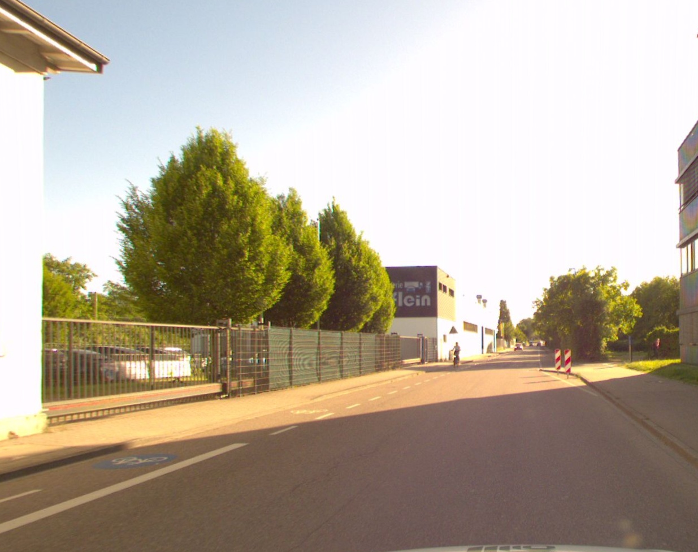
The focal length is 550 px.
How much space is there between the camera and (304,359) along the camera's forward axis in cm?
2132

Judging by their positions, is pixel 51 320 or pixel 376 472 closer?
pixel 376 472

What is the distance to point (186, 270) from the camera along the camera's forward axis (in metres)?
17.0

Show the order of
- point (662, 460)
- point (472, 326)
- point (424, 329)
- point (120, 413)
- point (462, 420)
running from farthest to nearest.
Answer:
point (472, 326), point (424, 329), point (120, 413), point (462, 420), point (662, 460)

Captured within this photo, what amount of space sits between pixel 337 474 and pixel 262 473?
1005 mm

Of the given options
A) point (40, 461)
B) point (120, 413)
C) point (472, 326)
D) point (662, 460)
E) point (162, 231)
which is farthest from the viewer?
point (472, 326)

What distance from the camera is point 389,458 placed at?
7413mm

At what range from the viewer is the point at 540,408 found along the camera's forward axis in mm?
12253

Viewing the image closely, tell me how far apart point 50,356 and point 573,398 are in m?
11.8

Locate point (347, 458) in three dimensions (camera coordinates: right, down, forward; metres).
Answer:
(0.01, 2.49, 7.68)

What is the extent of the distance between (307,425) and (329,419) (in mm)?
727

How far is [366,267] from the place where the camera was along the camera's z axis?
88.0ft

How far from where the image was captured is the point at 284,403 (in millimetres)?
16082

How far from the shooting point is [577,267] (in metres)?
47.3

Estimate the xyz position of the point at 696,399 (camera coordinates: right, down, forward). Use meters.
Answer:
(8.33, 2.89, 11.48)

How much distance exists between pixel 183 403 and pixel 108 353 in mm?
4121

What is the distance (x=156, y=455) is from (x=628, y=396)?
36.1ft

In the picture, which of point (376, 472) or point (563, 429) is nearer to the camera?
point (376, 472)

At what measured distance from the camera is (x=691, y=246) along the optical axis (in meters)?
23.7

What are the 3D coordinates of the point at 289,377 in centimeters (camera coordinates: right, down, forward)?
(-189, 353, 2017)

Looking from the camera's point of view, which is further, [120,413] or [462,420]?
[120,413]

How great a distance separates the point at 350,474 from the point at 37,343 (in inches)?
268

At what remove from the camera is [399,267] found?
158 feet
